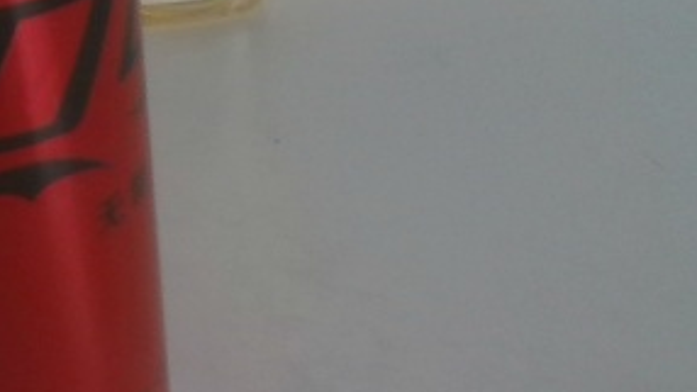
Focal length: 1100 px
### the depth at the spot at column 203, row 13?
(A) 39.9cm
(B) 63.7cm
A

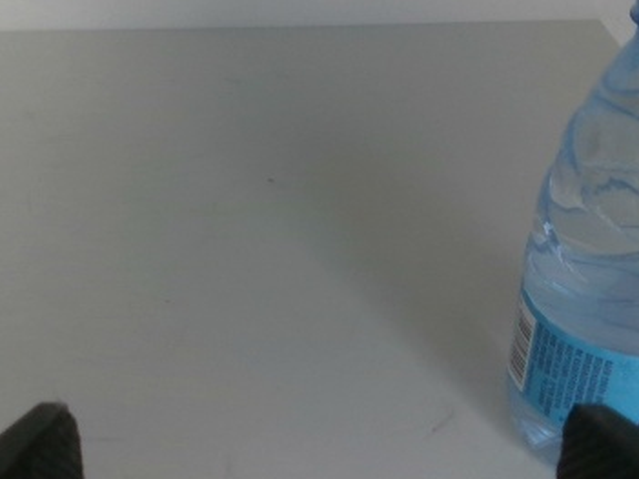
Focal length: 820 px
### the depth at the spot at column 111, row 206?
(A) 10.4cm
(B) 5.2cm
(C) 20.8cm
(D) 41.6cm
D

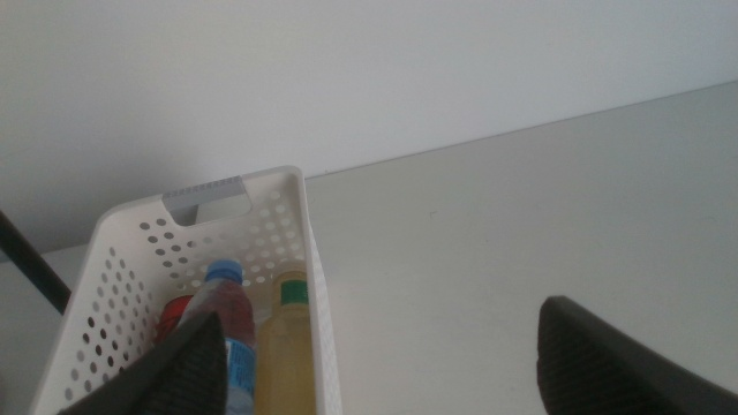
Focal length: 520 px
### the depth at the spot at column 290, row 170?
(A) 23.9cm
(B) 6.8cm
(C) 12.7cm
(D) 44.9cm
D

